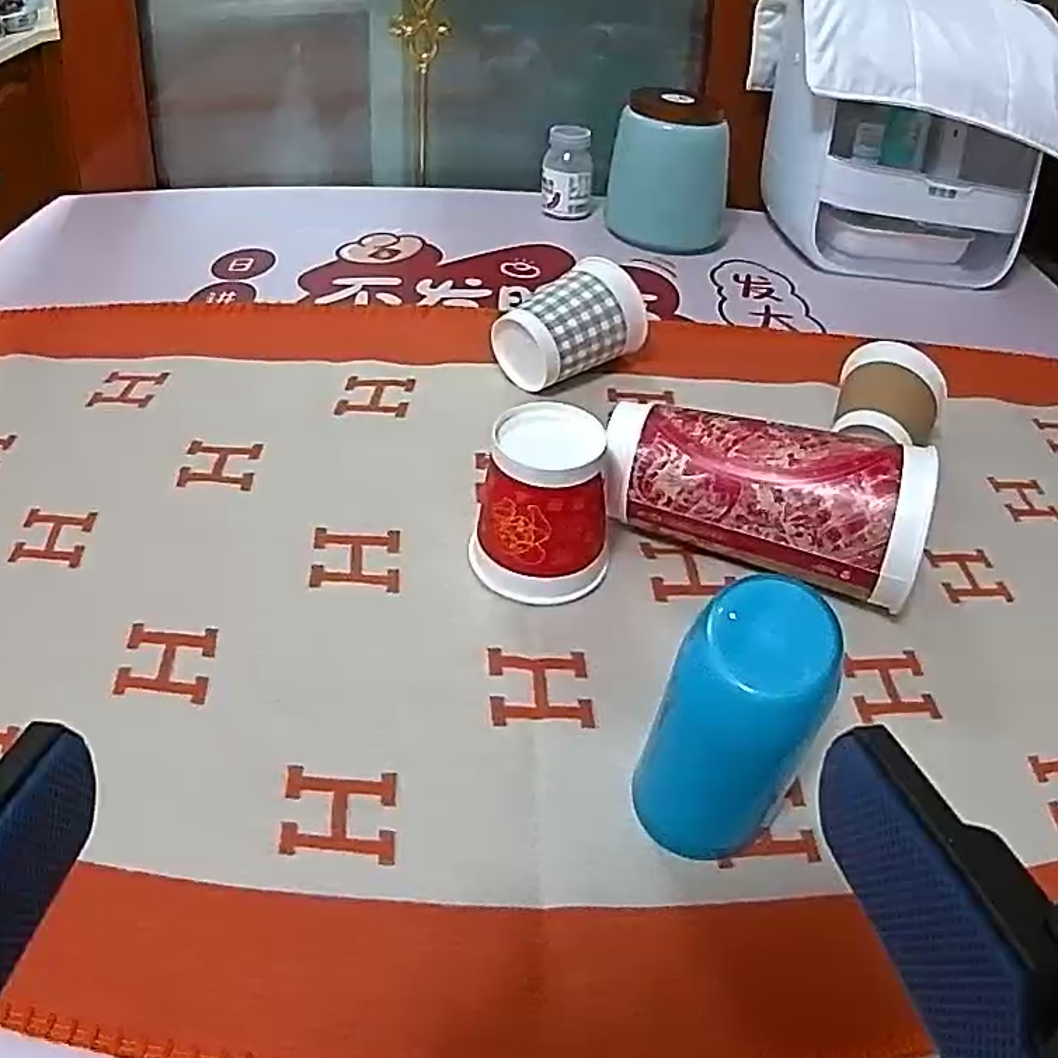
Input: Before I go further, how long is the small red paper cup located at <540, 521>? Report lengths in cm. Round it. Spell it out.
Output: Ten centimetres
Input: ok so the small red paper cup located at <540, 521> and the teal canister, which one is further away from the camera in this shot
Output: The teal canister
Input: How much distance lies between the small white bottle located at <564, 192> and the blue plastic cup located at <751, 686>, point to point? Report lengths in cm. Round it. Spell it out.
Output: Sixty-four centimetres
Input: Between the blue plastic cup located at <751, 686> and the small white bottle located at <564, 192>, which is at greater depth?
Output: The small white bottle
